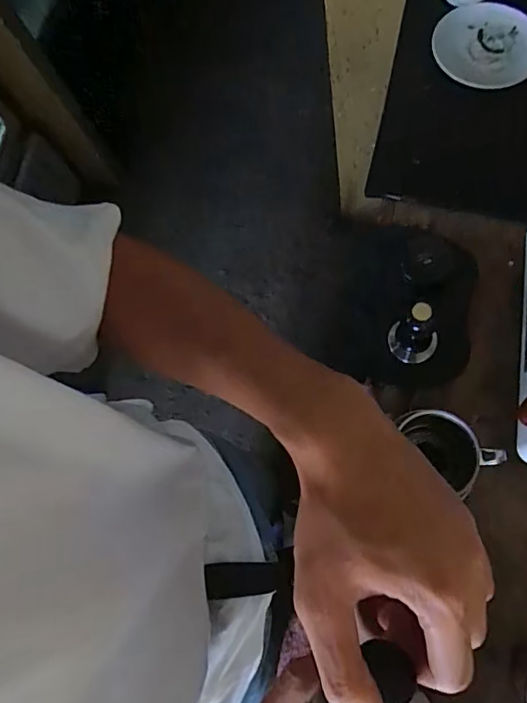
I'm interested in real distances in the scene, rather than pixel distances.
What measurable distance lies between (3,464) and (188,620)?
16.4cm

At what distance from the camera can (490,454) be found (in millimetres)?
410

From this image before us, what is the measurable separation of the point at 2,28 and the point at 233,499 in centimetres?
114.7

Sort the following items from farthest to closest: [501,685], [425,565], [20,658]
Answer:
[501,685], [20,658], [425,565]

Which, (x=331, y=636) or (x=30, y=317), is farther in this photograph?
(x=30, y=317)

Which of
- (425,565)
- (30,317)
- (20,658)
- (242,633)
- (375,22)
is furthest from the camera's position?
(375,22)

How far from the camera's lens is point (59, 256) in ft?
0.919

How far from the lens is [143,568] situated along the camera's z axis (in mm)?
306

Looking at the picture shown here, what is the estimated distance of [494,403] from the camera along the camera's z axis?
54.9 cm

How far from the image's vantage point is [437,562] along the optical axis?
0.669ft

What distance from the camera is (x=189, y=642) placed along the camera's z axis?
323mm

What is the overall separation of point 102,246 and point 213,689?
0.313 metres

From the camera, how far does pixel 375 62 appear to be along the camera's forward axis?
39.96 inches

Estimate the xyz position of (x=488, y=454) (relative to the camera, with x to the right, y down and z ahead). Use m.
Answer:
(0.193, 0.088, 0.410)

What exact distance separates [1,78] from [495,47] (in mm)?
1030

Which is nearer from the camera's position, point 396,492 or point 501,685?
point 396,492

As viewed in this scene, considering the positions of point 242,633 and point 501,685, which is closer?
point 242,633

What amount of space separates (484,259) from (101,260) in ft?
1.618

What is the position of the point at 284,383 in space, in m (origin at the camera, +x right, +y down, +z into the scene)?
(0.012, 0.016, 0.253)

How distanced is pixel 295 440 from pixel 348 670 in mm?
96

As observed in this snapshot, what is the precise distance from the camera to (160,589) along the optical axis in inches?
12.33

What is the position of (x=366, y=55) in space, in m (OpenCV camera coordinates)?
(0.212, -0.591, 0.986)

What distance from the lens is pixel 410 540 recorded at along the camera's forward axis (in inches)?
8.18
